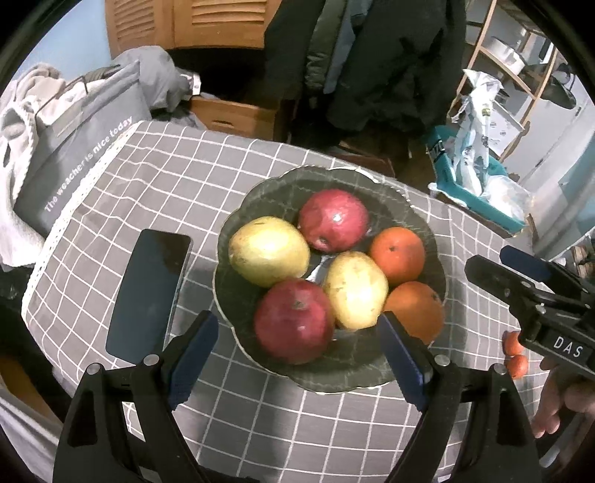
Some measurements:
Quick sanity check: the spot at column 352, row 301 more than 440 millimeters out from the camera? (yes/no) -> no
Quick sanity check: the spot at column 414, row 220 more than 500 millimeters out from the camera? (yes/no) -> no
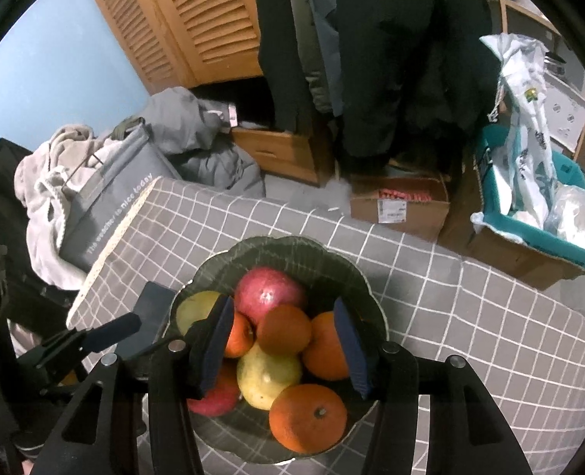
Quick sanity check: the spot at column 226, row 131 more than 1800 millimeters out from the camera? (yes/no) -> no
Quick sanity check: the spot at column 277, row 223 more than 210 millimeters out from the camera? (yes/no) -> yes
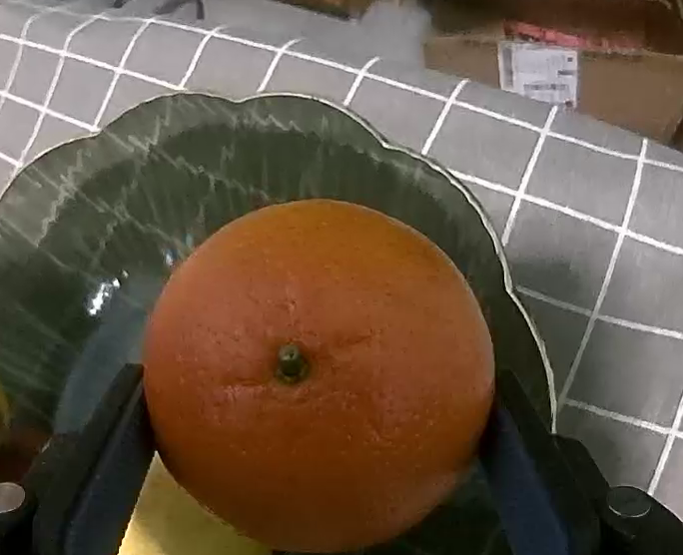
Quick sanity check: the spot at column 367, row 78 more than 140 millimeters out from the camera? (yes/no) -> yes
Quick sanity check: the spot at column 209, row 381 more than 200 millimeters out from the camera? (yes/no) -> no
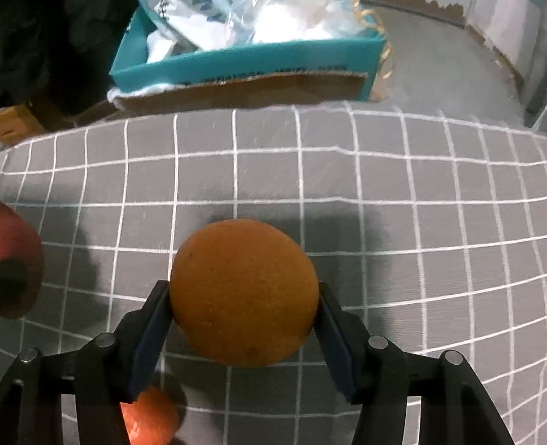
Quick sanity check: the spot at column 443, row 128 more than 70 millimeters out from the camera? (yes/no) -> yes
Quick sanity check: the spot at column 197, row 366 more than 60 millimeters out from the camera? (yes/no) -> yes
